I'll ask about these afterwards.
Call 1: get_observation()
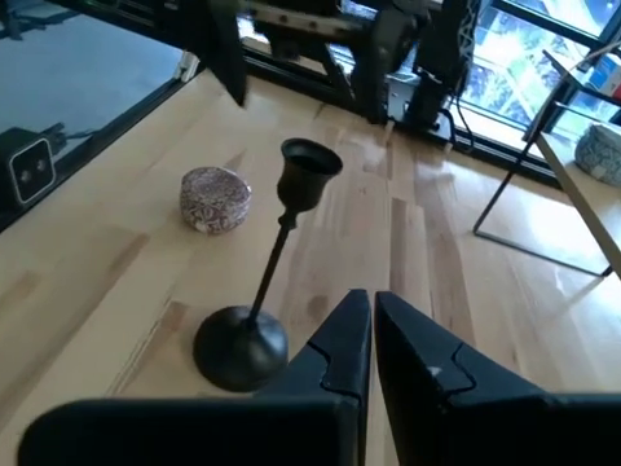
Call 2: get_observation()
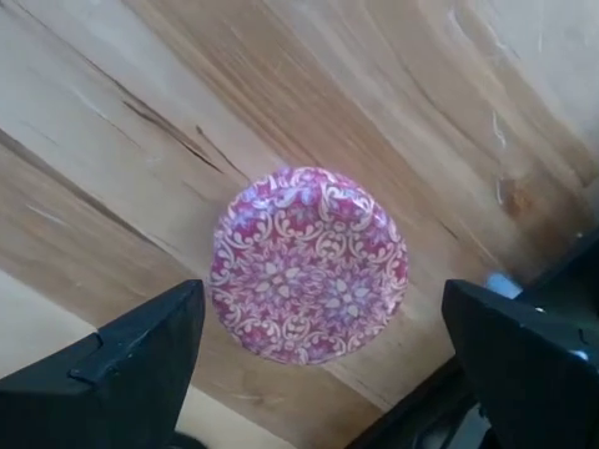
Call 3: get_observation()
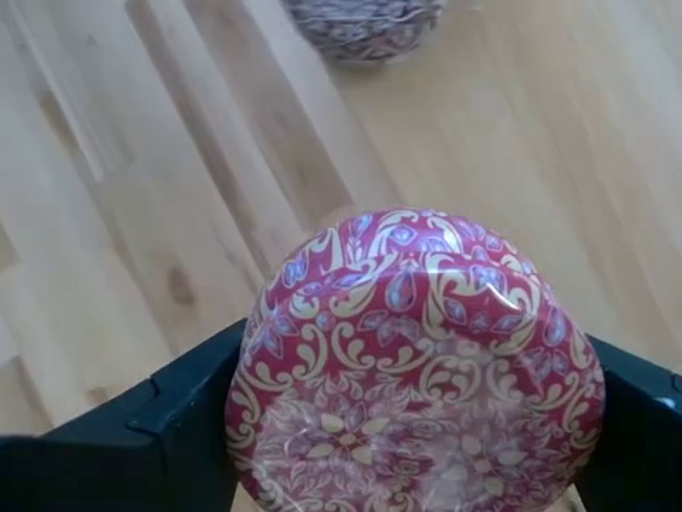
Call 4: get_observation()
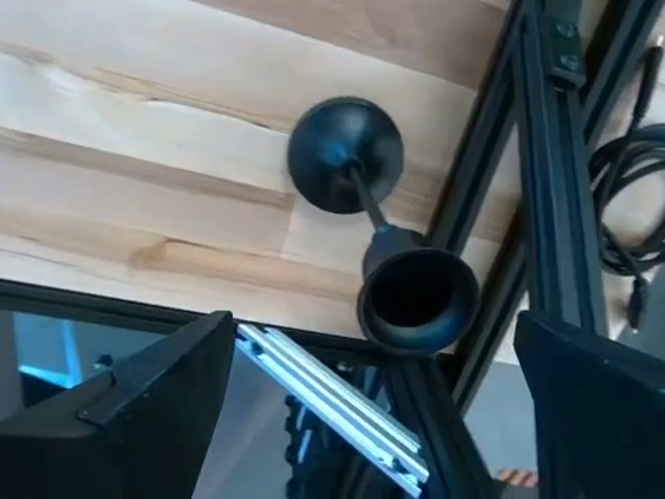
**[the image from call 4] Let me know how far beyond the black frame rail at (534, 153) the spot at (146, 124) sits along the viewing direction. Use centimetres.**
About 5.6 cm.

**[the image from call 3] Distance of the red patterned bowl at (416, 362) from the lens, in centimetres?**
About 6.8 cm.

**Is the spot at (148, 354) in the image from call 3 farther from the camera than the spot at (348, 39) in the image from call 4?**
Yes.

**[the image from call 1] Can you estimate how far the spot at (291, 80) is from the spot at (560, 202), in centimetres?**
About 50.7 cm.

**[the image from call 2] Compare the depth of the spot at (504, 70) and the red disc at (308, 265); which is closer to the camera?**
The red disc at (308, 265).

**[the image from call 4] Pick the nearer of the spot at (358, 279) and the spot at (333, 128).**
The spot at (333, 128).

